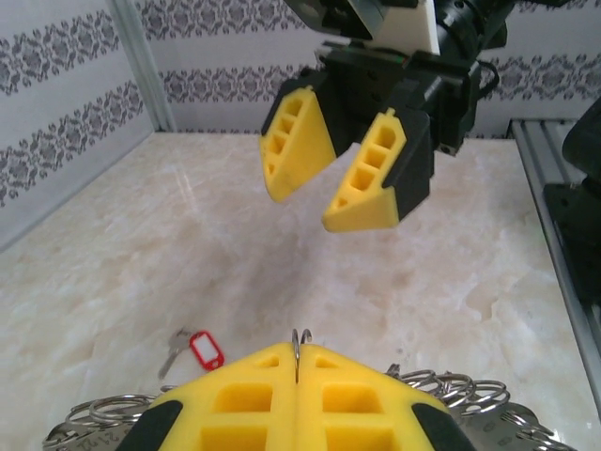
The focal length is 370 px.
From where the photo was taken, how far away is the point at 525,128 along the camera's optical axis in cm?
62.0

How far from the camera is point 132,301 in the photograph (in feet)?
1.389

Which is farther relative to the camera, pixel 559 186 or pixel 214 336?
pixel 559 186

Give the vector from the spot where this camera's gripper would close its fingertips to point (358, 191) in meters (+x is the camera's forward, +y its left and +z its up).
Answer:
(0.087, -0.030, 0.052)

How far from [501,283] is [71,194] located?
67.9cm

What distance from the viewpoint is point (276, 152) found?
0.217 metres

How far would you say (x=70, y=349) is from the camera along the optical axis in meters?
0.380

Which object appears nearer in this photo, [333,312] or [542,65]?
[333,312]

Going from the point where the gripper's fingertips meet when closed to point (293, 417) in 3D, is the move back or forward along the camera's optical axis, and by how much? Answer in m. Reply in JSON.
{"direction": "back", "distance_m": 0.033}

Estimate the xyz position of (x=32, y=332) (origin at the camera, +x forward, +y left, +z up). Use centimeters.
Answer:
(40.5, 29.0, -11.5)

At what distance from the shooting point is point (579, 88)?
586 millimetres

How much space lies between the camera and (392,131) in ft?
0.579

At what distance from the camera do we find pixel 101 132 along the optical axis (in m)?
0.726

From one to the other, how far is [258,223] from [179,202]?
150 millimetres

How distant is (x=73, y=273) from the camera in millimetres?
473

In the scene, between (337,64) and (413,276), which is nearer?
(337,64)

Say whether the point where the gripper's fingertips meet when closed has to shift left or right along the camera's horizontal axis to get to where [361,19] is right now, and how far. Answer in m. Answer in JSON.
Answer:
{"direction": "right", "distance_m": 0.029}

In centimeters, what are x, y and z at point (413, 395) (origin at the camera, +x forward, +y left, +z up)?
(6.7, -2.2, -3.0)

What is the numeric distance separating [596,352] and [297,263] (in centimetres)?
29.0

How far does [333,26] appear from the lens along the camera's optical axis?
176mm

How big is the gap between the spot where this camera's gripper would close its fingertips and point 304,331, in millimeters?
251

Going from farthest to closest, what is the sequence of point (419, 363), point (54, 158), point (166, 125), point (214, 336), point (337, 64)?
point (166, 125) > point (54, 158) > point (214, 336) > point (419, 363) > point (337, 64)

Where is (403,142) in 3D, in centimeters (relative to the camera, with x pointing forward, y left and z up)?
(17.3, -5.1, 4.1)

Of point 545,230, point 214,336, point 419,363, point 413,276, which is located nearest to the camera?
point 419,363

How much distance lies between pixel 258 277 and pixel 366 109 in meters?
0.255

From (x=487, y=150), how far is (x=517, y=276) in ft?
0.894

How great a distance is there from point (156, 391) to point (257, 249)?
0.197m
